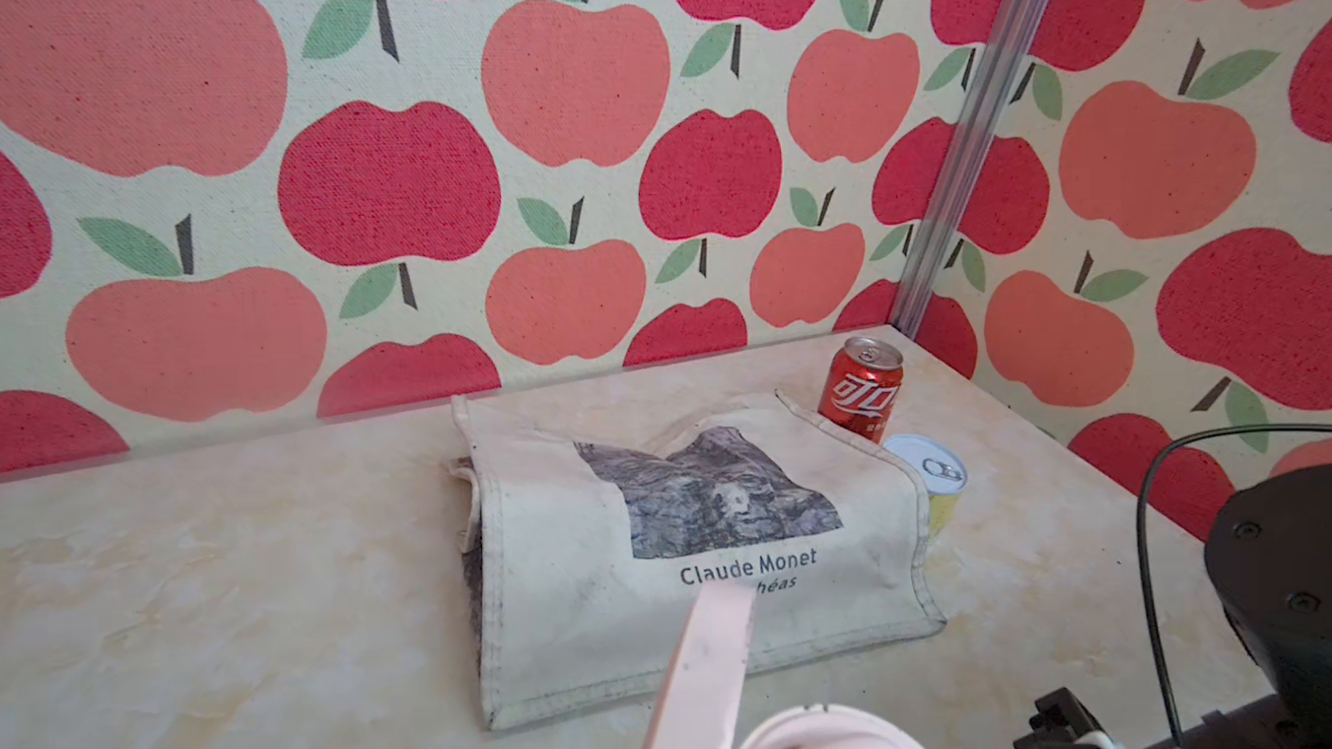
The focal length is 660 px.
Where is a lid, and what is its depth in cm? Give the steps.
Location: (920, 450)
Endpoints: (903, 434), (959, 491)
Size in the image = √((959 − 903)² + (491 − 434)²) = 80 px
Physical size ≈ 6.8 cm
Distance from the camera = focal length × physical size / size in the image = 660 × 6.8 / 80 = 56.1 cm
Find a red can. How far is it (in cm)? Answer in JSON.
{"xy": [868, 368], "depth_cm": 59.5}
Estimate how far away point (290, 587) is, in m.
0.472
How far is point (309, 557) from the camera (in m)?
0.495
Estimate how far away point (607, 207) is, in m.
0.693
